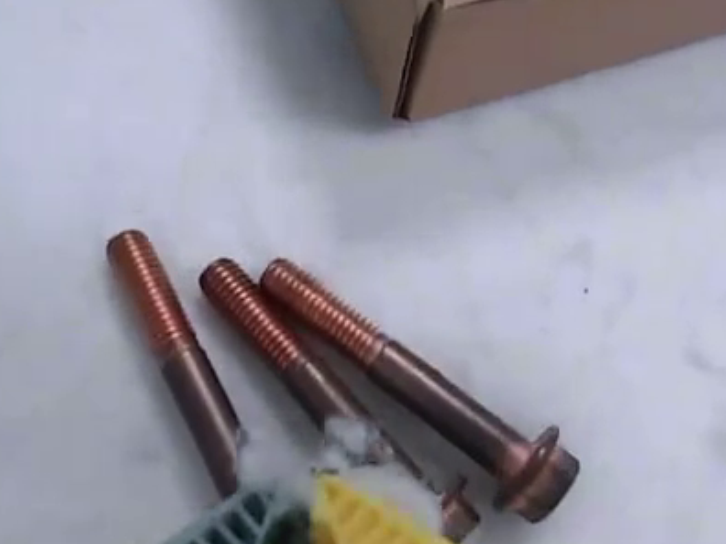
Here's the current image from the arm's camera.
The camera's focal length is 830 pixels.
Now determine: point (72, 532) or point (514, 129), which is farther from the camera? point (514, 129)
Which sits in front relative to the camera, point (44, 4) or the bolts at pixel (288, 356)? the bolts at pixel (288, 356)
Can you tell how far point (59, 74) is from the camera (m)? ~0.195 m
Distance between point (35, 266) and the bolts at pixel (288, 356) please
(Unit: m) ~0.059 m
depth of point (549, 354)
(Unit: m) ~0.180 m
